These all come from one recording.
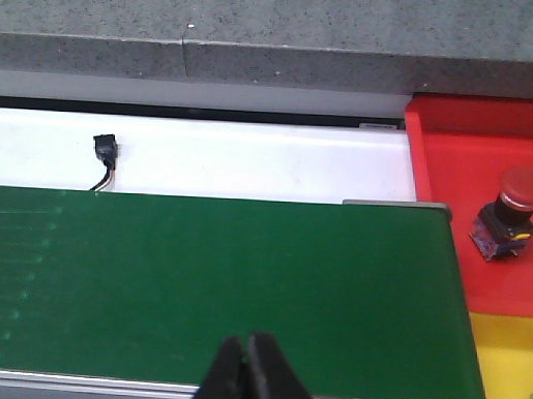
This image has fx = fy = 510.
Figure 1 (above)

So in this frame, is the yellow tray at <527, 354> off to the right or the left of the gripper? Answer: right
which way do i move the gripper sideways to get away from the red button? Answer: left
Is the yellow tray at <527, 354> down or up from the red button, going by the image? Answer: down
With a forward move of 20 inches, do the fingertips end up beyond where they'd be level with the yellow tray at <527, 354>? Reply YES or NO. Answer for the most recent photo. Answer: YES
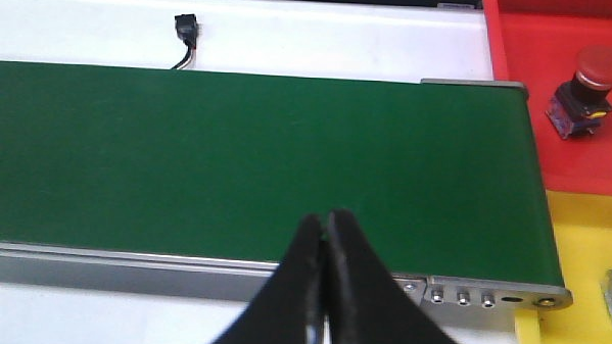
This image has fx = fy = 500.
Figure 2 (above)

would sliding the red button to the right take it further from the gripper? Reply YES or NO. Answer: YES
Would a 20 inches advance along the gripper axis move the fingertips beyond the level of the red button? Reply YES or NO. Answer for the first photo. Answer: YES
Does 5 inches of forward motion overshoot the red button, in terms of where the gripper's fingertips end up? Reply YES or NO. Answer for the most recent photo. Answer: NO
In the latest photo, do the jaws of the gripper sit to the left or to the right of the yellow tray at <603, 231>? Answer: left
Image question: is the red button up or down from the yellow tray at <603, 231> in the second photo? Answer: up
